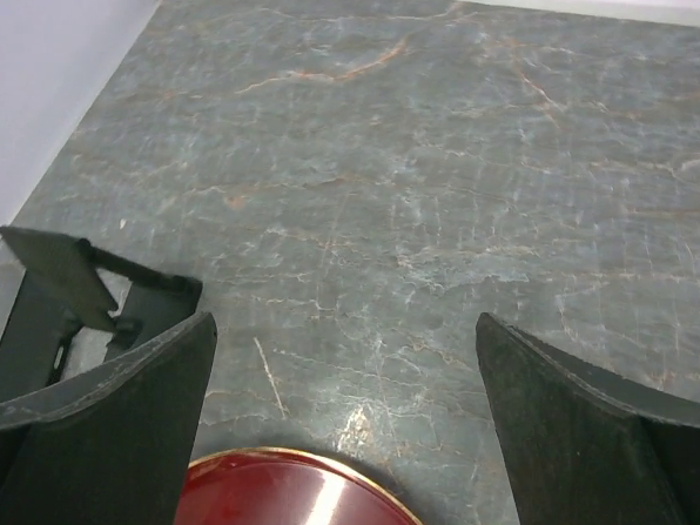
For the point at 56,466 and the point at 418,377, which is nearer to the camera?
the point at 56,466

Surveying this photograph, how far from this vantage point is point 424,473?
303mm

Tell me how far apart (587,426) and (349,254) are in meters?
0.301

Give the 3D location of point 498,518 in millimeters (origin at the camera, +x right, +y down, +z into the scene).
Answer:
(92, 159, 282)

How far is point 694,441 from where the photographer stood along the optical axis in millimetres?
55

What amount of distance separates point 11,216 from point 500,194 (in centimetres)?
52.3

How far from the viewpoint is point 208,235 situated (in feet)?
1.390

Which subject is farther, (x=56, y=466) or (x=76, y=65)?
(x=76, y=65)

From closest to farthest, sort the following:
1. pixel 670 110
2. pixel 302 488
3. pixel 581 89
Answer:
pixel 302 488, pixel 670 110, pixel 581 89

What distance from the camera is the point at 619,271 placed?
1.027 ft

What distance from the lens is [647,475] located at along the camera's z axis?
0.064m

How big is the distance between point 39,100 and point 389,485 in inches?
23.16

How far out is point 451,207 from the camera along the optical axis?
14.38 inches

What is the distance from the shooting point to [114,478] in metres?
0.087

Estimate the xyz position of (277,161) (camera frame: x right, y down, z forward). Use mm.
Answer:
(-68, -95, 431)

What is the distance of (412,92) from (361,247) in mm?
156

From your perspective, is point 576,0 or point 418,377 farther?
point 576,0

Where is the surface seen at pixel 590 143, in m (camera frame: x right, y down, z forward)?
(0.186, -0.092, 0.352)

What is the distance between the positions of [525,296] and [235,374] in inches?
9.03

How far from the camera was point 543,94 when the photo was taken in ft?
1.240

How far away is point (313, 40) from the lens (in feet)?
1.563

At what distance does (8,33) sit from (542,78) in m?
0.566

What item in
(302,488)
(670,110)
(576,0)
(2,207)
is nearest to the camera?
(302,488)
